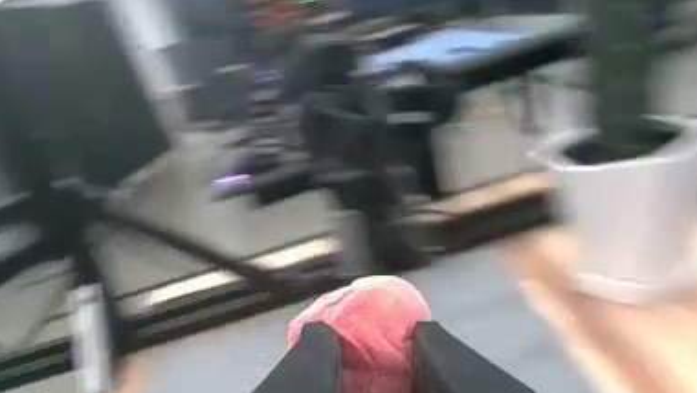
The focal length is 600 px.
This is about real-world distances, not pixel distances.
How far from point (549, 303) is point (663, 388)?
15.3 centimetres

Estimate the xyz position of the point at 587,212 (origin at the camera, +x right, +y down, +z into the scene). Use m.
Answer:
(0.215, 0.015, 0.549)

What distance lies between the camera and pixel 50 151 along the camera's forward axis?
66.2 centimetres

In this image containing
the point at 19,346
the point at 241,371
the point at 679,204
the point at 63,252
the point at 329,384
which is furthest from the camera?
the point at 19,346

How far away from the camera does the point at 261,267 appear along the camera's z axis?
2.444 ft

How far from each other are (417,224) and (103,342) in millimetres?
420

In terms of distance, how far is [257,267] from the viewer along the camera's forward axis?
0.74 metres

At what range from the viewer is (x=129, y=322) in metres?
0.74

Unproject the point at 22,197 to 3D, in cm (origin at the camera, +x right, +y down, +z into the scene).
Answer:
(-37.6, 0.1, 66.4)

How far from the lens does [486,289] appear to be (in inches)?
25.72

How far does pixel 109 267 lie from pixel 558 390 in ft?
1.74

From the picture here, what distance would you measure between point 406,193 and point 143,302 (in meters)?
0.41

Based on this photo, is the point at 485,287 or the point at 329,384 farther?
the point at 485,287

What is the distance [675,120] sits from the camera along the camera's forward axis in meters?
0.56

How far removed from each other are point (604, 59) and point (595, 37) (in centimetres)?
2.0

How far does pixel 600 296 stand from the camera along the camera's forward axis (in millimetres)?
582

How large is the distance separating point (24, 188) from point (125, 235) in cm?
12.5

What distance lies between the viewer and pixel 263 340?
0.68 metres

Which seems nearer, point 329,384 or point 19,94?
point 329,384

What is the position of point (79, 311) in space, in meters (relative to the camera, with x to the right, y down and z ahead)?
(-0.326, 0.138, 0.693)

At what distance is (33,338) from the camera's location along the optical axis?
0.82 meters

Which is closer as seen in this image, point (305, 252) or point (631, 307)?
point (631, 307)

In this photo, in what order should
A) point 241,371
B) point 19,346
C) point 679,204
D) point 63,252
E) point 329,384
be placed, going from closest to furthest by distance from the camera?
point 329,384
point 679,204
point 241,371
point 63,252
point 19,346
